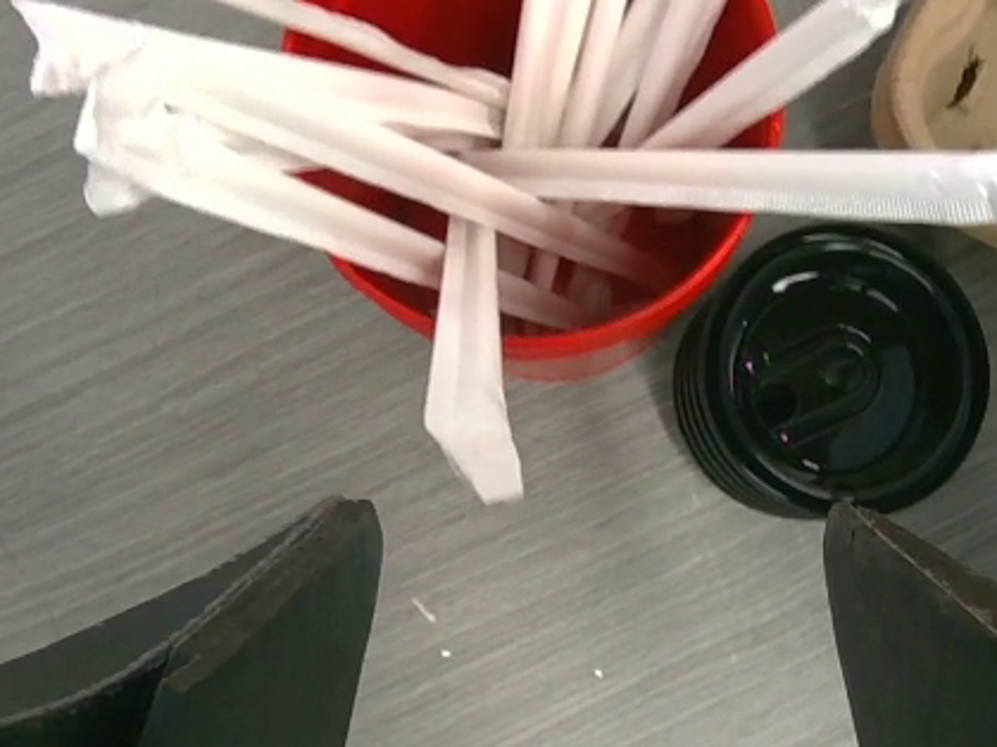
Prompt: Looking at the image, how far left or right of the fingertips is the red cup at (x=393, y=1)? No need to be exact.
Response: 2 inches to the left.

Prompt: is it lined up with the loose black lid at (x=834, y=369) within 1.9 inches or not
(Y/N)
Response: N.

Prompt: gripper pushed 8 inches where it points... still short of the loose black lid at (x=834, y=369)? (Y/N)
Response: N.

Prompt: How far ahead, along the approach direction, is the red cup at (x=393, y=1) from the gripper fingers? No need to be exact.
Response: 5 inches.

